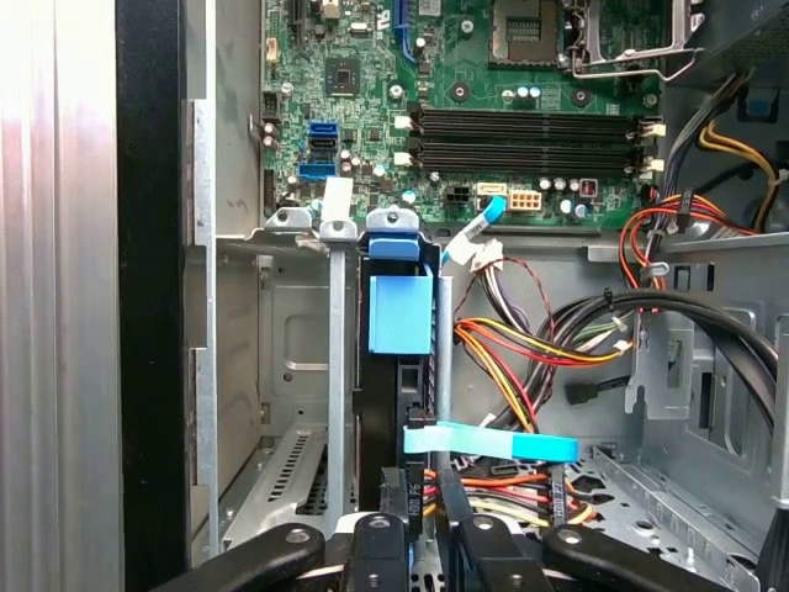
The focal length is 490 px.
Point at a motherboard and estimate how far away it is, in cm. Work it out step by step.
Position in the image: (493, 111)
Edges: (260, 114), (658, 114)
Apparent span = 658 - 260 = 398 px
True span ≈ 24.3 cm
Depth = focal length * true span / apparent span = 490 * 24.3 / 398 = 29.9 cm
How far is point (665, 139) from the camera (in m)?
0.30
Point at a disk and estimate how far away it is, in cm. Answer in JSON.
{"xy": [401, 370], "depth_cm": 16.8}
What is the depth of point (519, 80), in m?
0.30
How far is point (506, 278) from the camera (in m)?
0.31
